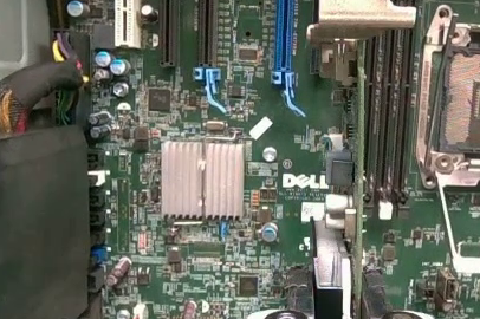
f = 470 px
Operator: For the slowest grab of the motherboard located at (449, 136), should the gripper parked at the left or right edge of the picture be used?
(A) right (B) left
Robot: (B)
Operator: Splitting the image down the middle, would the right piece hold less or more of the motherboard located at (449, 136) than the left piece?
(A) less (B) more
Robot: (B)
